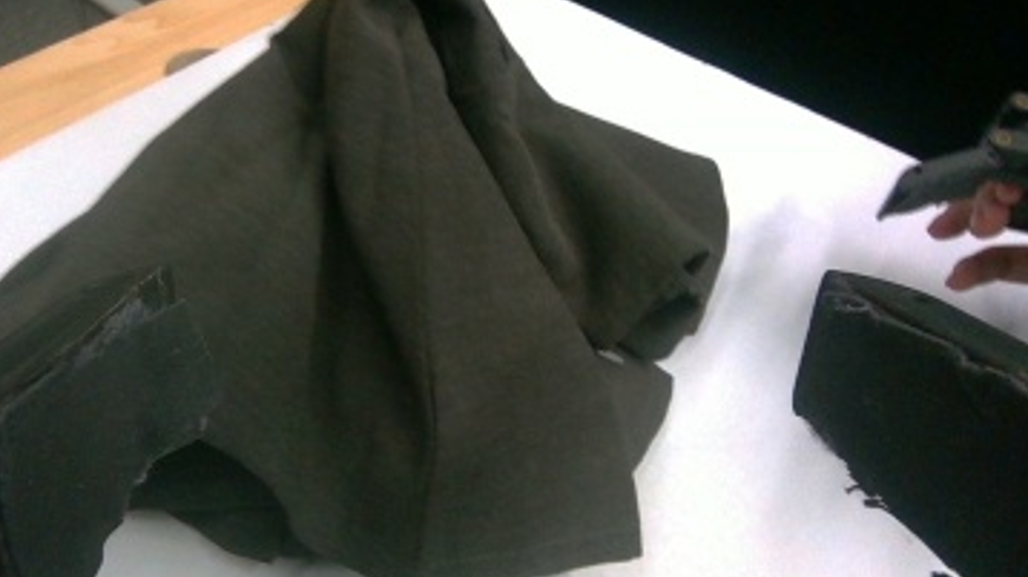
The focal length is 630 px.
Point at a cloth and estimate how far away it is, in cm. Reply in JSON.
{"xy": [423, 236], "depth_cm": 19.1}
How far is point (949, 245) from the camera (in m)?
0.38
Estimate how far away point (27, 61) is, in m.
0.40
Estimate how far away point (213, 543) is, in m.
0.22
